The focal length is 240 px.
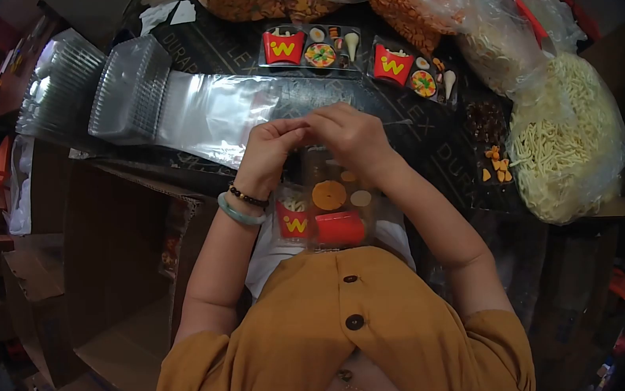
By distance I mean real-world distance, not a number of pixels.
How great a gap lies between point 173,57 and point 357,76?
0.407 m

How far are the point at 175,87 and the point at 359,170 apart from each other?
1.349 feet

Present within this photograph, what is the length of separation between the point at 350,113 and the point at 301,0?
0.312 m

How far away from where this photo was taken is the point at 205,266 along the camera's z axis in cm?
30.4

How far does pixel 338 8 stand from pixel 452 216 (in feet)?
1.522

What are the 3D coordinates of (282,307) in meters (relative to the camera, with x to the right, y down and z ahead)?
(-0.034, 0.132, 0.263)

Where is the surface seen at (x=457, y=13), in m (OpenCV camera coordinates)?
(0.299, -0.356, 0.316)

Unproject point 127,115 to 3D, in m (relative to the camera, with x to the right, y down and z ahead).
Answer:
(-0.312, -0.131, 0.305)

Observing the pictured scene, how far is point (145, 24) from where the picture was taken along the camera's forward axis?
40.6cm

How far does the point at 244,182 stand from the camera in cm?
29.2

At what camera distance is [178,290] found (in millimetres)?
365

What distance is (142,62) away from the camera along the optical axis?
0.305 m

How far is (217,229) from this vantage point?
30.5 centimetres

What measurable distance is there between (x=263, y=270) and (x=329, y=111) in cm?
33.8

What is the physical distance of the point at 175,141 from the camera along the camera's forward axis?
40.3 cm

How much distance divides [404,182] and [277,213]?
0.835 ft

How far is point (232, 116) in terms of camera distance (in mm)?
406

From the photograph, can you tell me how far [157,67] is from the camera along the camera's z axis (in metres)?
0.357
